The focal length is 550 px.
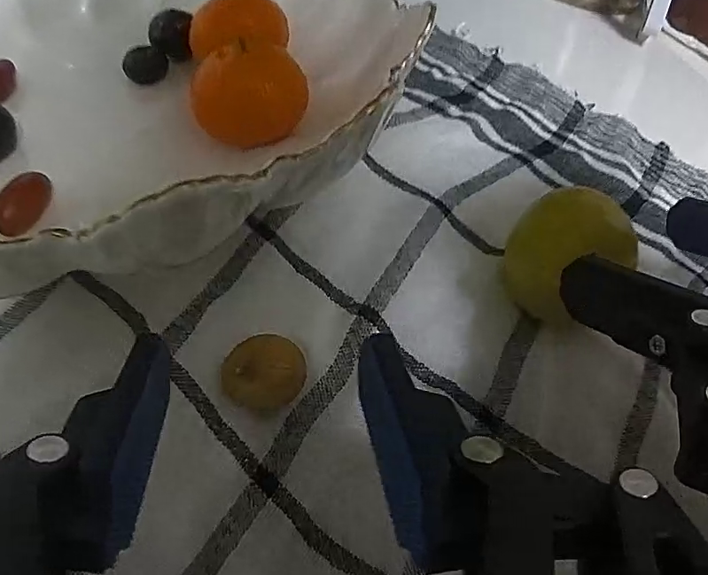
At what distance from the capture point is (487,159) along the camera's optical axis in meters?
0.24

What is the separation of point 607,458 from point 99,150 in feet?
0.73

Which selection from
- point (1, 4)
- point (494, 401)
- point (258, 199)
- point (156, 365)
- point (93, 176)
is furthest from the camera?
point (1, 4)

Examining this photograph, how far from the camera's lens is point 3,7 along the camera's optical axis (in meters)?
0.23

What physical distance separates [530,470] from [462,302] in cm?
11.2

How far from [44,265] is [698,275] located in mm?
253

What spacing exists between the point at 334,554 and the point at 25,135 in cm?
20.6

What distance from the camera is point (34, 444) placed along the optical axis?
7.3 cm

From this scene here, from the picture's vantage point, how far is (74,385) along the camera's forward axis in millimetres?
148

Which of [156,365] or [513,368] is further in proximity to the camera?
[513,368]

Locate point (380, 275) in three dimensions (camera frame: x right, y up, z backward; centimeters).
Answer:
(0.9, 0.4, -19.0)

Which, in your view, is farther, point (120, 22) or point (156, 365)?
point (120, 22)

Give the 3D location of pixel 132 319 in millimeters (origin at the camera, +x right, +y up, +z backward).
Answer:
(-71, -12, -166)

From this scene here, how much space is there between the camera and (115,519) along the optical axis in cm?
6.9

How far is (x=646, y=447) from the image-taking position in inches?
6.38

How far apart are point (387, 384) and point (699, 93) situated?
0.38 metres

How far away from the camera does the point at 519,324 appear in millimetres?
186

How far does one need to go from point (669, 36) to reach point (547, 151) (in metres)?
0.28

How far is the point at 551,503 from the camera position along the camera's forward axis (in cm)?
7.2

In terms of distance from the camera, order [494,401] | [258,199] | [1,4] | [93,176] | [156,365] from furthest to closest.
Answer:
[1,4] → [93,176] → [494,401] → [258,199] → [156,365]

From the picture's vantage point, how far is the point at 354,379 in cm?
16.6

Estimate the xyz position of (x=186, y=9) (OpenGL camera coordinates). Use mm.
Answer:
(-90, 154, -263)

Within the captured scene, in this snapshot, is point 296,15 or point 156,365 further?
point 296,15
